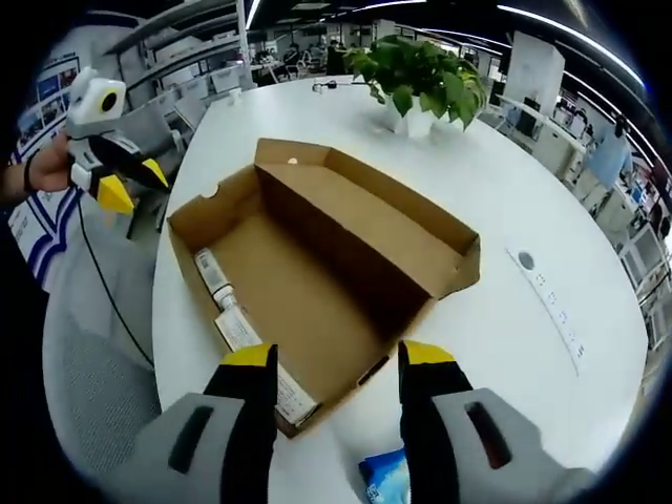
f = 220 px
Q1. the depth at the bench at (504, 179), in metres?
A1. About 0.422 m.

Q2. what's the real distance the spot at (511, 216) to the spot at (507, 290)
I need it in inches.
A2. About 7.3 in.

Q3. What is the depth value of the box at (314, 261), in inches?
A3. About 11.2 in.

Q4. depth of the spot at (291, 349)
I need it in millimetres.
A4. About 217 mm.

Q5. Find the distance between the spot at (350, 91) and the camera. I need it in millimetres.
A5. About 874 mm.

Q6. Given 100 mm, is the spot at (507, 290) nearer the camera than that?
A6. No.

